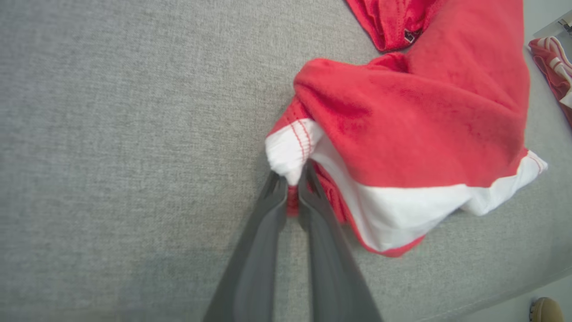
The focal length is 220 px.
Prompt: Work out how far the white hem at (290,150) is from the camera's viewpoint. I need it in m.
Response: Approx. 0.092 metres.

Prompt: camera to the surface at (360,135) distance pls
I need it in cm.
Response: Approx. 8.7 centimetres.

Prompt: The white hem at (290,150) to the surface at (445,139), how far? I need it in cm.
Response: Approx. 7.6 centimetres.

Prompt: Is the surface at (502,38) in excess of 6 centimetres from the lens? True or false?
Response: True.

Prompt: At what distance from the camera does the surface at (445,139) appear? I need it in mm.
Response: Approx. 103 millimetres.

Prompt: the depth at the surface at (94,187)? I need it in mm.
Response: Approx. 88 millimetres.

